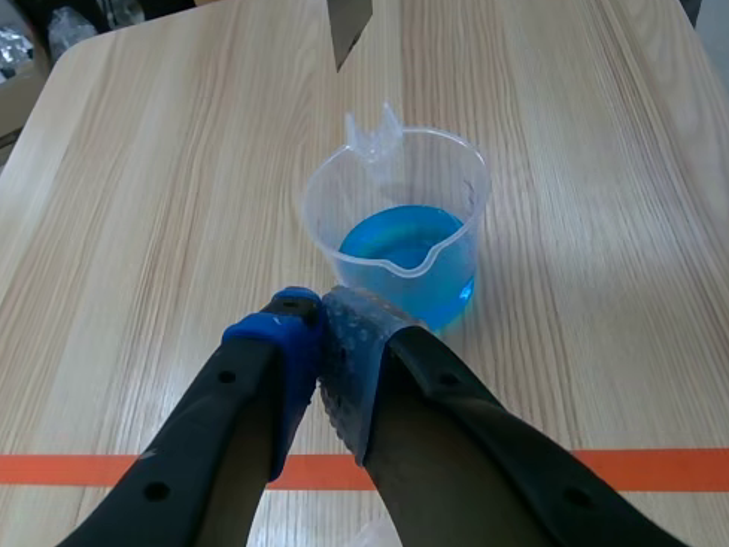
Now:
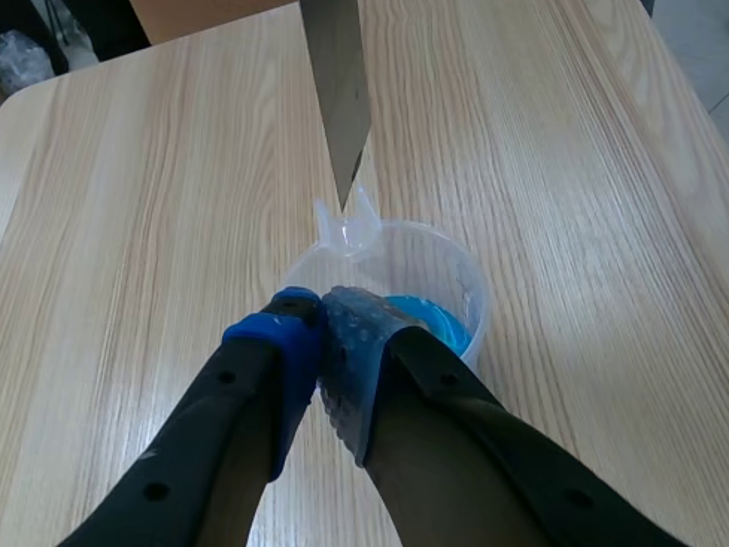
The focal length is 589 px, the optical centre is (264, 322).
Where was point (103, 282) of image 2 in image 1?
[149, 202]
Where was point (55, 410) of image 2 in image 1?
[101, 306]
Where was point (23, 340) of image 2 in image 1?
[74, 250]
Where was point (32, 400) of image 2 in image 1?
[80, 297]
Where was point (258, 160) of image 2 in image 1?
[297, 102]
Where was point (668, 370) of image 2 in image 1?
[650, 277]
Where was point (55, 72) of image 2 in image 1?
hidden
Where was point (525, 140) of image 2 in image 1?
[542, 88]
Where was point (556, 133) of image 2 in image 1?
[572, 82]
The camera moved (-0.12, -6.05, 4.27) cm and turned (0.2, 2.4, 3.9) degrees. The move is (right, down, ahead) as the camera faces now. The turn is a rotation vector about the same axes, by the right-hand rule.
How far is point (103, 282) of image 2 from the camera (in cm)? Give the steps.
Match in image 1: (149, 202)
Lens distortion: small
Without the rotation = (149, 202) rotated by (-0.2, -2.4, -3.9) degrees = (115, 212)
Parallax in y = 212 - 282 = -70 px
Pixels from centre = 212 - 322 = -110 px
Depth = (focal length × move down - pixels from centre × move ahead) / parallax = (589 × (-6.05) - (-110) × 4.27) / (-70) = (-3563.45 - (-469.7)) / (-70) = -3093.75 / (-70) = 44.2 cm
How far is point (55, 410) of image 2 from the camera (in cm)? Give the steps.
Match in image 1: (101, 306)
Lens distortion: small
Without the rotation = (101, 306) rotated by (-0.2, -2.4, -3.9) degrees = (73, 320)
Parallax in y = 320 - 410 = -90 px
Pixels from centre = 320 - 322 = -2 px
Depth = (focal length × move down - pixels from centre × move ahead) / parallax = (589 × (-6.05) - (-2) × 4.27) / (-90) = (-3563.45 - (-8.54)) / (-90) = -3554.91 / (-90) = 39.5 cm
